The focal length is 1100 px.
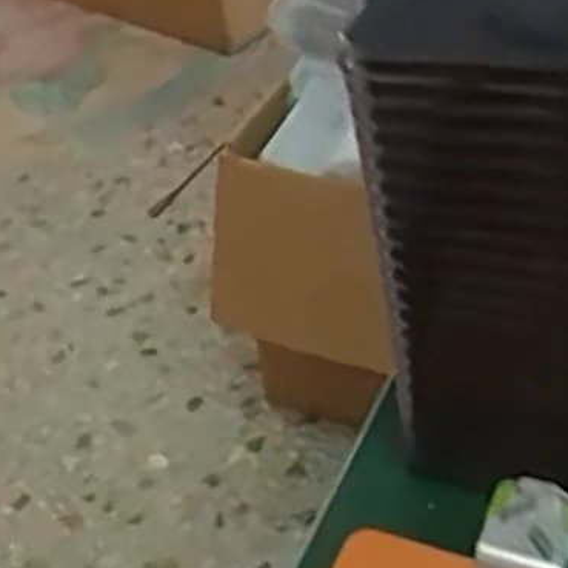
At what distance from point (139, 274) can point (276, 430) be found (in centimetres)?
46.2

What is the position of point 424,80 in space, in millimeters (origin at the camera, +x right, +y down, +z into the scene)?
(48, -69, 381)

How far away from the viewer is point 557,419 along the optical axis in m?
0.45

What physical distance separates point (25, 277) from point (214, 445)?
1.775 feet

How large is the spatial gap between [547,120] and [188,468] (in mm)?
1206

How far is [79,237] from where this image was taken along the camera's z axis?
6.550 feet

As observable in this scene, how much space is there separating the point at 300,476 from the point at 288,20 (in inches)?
23.36

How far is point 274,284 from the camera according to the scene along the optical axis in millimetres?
1285

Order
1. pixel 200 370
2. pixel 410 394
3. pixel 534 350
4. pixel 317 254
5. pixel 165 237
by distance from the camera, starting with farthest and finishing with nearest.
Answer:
pixel 165 237
pixel 200 370
pixel 317 254
pixel 410 394
pixel 534 350

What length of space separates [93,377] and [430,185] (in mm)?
1335

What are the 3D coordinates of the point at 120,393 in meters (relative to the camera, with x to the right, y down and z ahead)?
(-0.247, 0.166, 1.661)

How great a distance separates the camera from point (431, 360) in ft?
1.52

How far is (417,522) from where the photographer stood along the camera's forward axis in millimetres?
491

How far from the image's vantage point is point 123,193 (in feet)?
6.78

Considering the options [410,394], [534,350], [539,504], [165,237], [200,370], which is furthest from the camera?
[165,237]

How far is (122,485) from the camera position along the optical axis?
148.2 centimetres

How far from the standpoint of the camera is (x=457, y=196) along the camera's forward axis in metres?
0.41

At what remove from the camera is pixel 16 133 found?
2.31 metres

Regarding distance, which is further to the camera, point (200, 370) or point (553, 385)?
point (200, 370)

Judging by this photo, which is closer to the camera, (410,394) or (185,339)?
(410,394)

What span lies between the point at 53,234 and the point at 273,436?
67.3 centimetres

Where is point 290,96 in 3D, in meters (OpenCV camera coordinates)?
(0.008, -0.244, 1.454)

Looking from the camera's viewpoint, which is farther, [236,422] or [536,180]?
[236,422]
